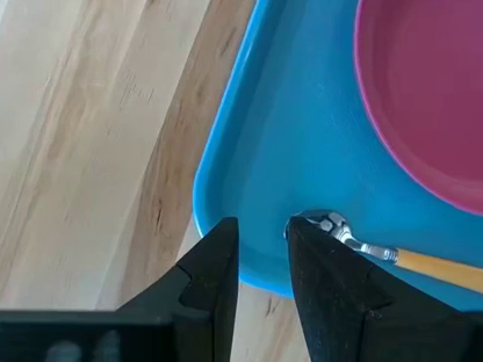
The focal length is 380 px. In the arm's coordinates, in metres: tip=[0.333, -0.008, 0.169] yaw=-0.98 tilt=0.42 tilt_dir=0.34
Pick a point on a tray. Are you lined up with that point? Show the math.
Tray: pixel (296, 157)
Spot straight below the gripper: (222, 209)
Offset right in the image ≈ 0.059 m
Offset up in the image ≈ 0.040 m
Image right, in the arm's axes = (cos(yaw), sin(yaw)) = (cos(-0.98), sin(-0.98)) = (0.557, -0.830)
Image up, in the arm's axes = (-sin(yaw), cos(yaw)) = (0.830, 0.557)
Move = offset right × image right + offset up × image up = 0.059 × (0.557, -0.830) + 0.040 × (0.830, 0.557) = (0.066, -0.027) m
Goal = tip + move = (0.333, -0.008) + (0.066, -0.027) = (0.399, -0.035) m
Length of the move = √(0.066² + (-0.027)²) = 0.071 m
Lined up (within 0.02 m)? 0.071 ≥ 0.02, so no
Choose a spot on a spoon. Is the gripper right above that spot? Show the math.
Spoon: pixel (467, 276)
Spot straight below the gripper: (222, 209)
Offset right in the image ≈ 0.202 m
Offset up in the image ≈ -0.057 m
Image right, in the arm's axes = (cos(yaw), sin(yaw)) = (cos(-0.98), sin(-0.98)) = (0.557, -0.830)
Image up, in the arm's axes = (-sin(yaw), cos(yaw)) = (0.830, 0.557)
Move = offset right × image right + offset up × image up = 0.202 × (0.557, -0.830) + (-0.057) × (0.830, 0.557) = (0.065, -0.199) m
Goal = tip + move = (0.333, -0.008) + (0.065, -0.199) = (0.398, -0.207) m
Length of the move = √(0.065² + (-0.199)²) = 0.209 m
Lined up (within 0.02 m)? 0.209 ≥ 0.02, so no
